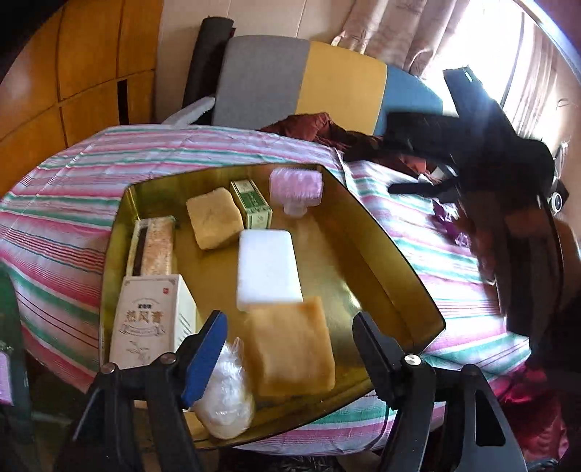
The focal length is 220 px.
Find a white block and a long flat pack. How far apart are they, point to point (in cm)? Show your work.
White block: at (267, 269), depth ≈ 21.0 cm
Long flat pack: at (154, 247), depth ≈ 20.2 cm
Difference across the image ≈ 12.1 cm
Depth difference = 21.0 - 20.2 = 0.8 cm
Total distance = √(difference across the image² + depth difference²) = √(12.1² + 0.8²) = 12.1 cm
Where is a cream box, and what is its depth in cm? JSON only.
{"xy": [151, 320], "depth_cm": 12.3}
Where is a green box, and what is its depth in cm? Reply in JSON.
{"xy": [252, 203], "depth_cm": 25.6}
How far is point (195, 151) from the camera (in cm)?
38.9
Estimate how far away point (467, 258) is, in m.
0.348
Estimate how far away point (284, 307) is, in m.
0.165
